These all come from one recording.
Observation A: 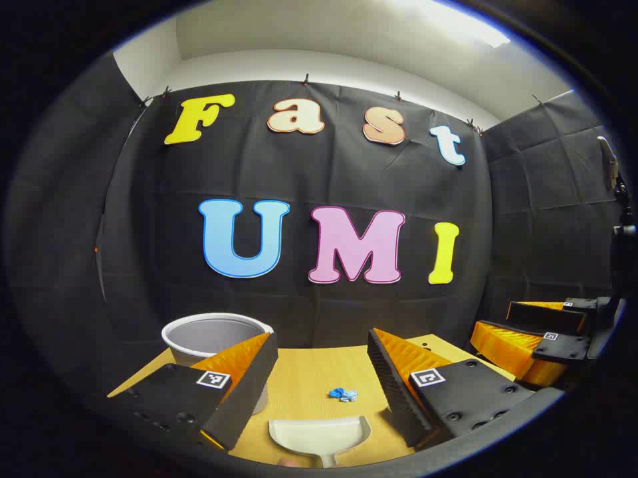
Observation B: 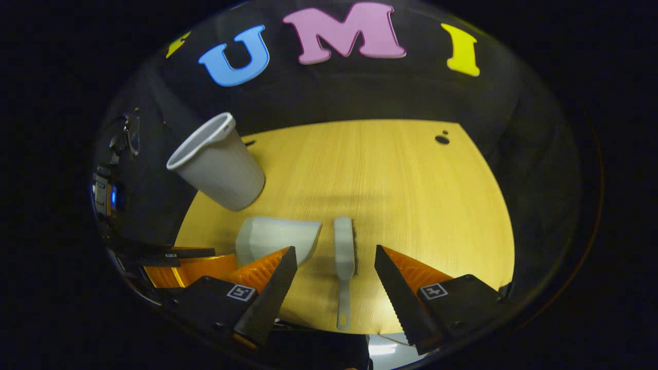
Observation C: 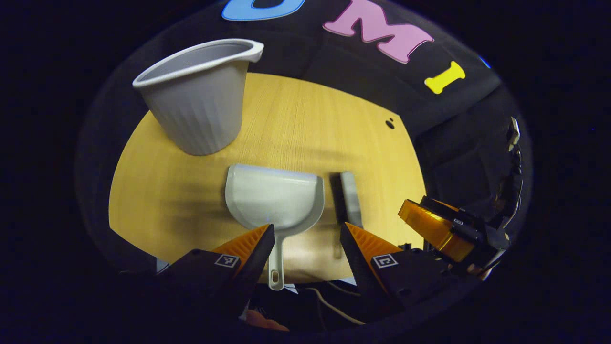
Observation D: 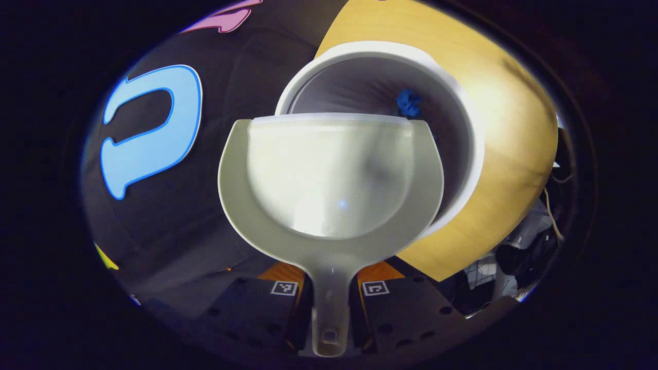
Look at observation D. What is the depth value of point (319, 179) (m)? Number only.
0.134
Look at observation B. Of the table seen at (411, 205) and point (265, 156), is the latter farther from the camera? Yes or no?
yes
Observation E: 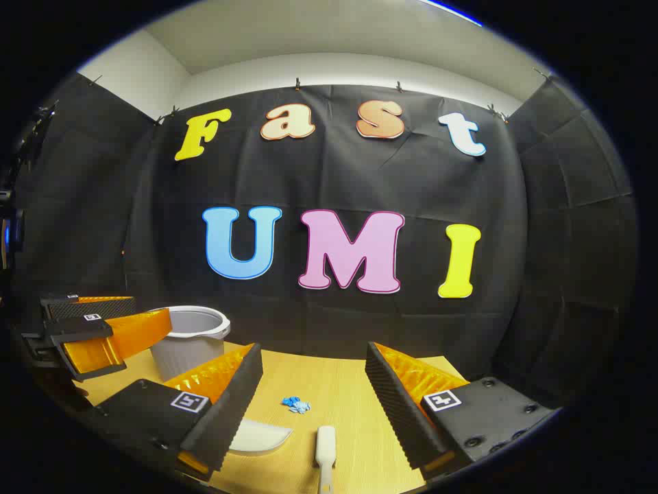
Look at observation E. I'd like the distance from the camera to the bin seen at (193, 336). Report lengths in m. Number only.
0.329
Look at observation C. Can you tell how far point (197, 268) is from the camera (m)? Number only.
0.056
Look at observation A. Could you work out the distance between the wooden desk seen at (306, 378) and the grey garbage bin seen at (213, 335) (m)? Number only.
0.306
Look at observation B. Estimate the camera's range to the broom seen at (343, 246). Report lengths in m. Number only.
0.283
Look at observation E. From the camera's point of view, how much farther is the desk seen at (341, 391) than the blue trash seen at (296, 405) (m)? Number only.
0.094
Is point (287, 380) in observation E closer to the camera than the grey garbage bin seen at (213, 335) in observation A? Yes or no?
no
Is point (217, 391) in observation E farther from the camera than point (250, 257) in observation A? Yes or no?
no
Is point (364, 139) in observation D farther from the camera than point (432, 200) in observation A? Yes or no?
no
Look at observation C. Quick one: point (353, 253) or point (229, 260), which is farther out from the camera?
point (353, 253)
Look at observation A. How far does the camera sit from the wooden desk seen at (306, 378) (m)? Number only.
0.492
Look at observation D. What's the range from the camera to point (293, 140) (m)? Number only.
0.131
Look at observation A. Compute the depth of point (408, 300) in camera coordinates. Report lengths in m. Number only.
0.733
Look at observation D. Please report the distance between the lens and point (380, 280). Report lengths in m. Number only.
0.073
